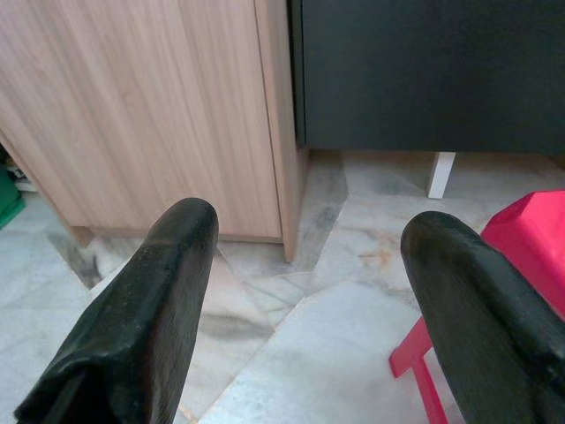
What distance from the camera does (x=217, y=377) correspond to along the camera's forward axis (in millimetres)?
684

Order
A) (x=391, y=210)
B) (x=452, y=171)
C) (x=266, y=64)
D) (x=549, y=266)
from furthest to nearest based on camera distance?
(x=452, y=171) > (x=391, y=210) > (x=266, y=64) > (x=549, y=266)

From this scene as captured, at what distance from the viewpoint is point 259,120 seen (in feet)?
1.978

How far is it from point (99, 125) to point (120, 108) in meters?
0.067

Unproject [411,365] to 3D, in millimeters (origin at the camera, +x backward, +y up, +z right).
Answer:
(-598, -259, 212)

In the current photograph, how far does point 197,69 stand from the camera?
0.551 metres

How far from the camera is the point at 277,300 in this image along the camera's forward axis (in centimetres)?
80.3

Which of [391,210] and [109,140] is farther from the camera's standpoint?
[391,210]

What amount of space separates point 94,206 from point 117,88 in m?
0.339

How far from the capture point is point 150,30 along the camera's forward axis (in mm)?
517

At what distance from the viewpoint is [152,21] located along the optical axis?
0.507 meters

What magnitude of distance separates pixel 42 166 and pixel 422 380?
83.0 centimetres

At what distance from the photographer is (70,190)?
0.791 meters

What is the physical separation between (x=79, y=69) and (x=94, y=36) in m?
0.071

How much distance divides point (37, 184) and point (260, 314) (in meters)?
0.575

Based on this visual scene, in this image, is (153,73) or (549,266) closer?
(549,266)

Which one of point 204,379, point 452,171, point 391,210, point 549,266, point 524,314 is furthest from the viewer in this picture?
point 452,171

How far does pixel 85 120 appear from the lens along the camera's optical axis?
0.649 metres

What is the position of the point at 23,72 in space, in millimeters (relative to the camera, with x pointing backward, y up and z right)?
(-595, 231, -439)

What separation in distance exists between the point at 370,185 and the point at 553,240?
0.768 meters

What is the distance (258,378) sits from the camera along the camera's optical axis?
0.680m

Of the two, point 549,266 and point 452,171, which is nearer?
point 549,266

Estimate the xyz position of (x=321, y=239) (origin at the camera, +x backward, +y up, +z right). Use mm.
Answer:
(-926, -74, 94)
